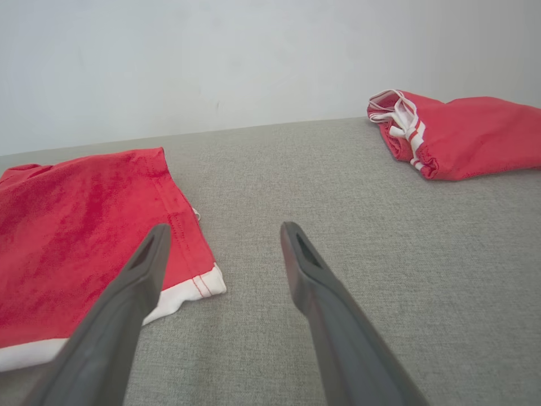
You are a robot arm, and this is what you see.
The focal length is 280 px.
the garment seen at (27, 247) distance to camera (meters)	0.184
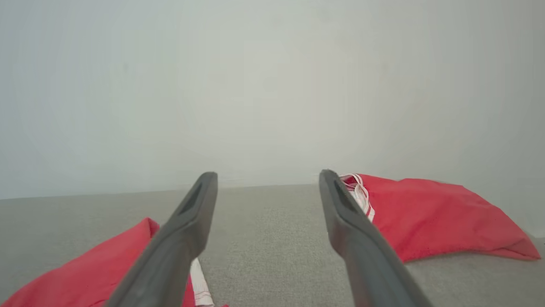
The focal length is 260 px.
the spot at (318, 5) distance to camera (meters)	0.551
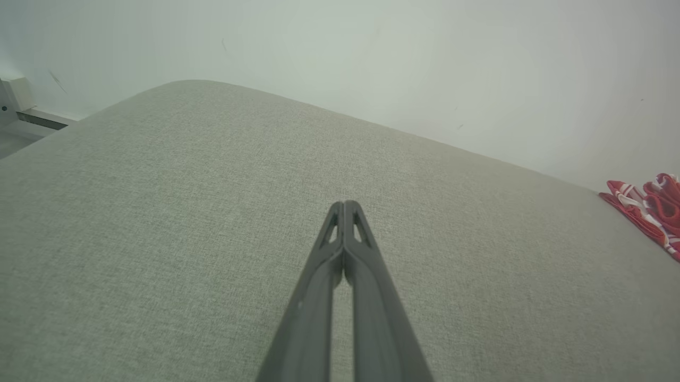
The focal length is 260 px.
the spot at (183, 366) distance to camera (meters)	0.144
